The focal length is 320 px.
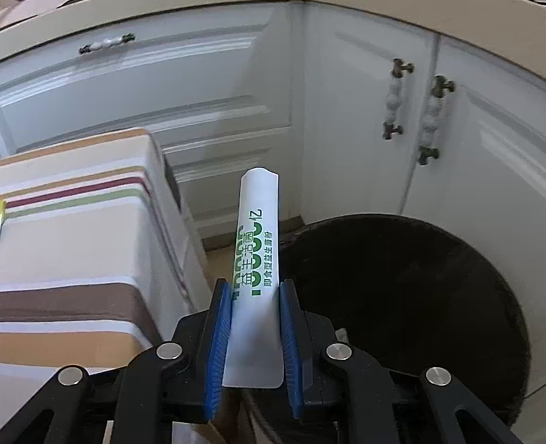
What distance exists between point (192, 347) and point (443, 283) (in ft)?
1.060

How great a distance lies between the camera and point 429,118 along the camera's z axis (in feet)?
1.104

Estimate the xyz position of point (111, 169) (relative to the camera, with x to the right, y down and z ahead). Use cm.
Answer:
(-16.3, -5.2, 29.6)

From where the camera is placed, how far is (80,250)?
213 mm

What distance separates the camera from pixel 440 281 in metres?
0.327

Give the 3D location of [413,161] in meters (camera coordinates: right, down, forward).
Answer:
(0.200, -0.084, 0.426)

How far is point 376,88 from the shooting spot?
0.461 m

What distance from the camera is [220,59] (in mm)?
627

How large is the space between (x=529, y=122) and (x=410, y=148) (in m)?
0.201

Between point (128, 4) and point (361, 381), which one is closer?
point (361, 381)

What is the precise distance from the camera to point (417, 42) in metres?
0.338

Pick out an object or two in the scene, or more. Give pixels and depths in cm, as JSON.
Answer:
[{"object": "black bin", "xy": [402, 292], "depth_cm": 36.2}]

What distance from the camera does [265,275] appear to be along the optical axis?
4.80 inches

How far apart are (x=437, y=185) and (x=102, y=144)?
426 mm

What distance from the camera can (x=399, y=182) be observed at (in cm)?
47.2

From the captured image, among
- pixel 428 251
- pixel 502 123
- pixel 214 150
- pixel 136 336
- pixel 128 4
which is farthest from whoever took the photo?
pixel 214 150

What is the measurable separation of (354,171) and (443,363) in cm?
39.5

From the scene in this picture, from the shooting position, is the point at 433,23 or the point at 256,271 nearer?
the point at 256,271
